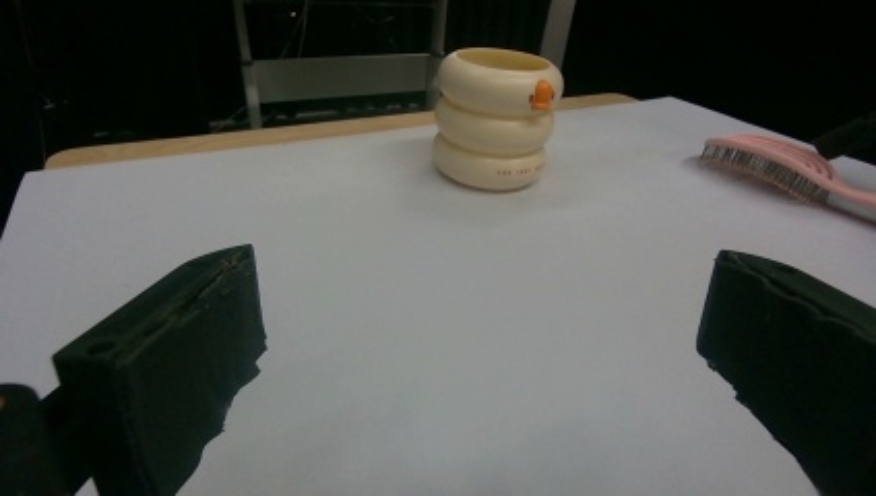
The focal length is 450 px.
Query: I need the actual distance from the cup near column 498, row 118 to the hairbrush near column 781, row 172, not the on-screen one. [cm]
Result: I get 28.5 centimeters.
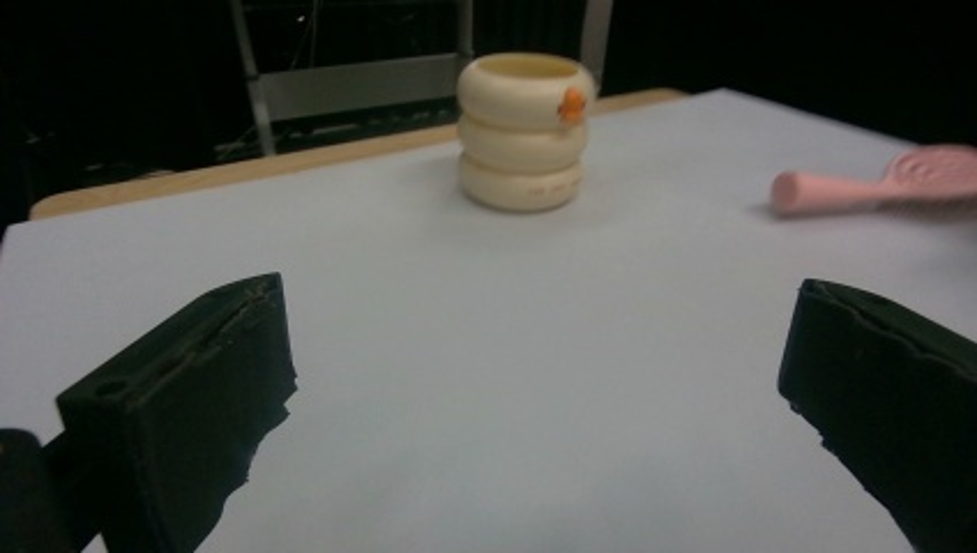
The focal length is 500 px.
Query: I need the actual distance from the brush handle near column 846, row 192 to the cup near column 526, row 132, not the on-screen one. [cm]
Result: I get 25.7 centimeters.
